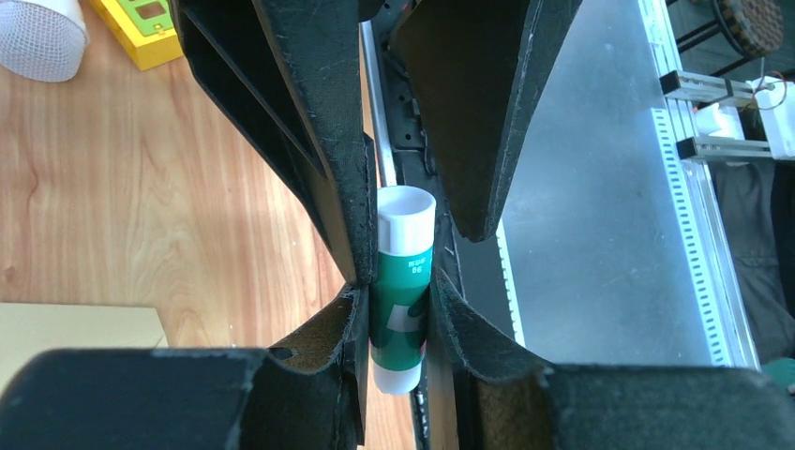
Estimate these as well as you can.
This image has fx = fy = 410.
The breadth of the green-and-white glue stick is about 1.5 centimeters.
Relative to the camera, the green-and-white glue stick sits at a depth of 11.0 centimeters.
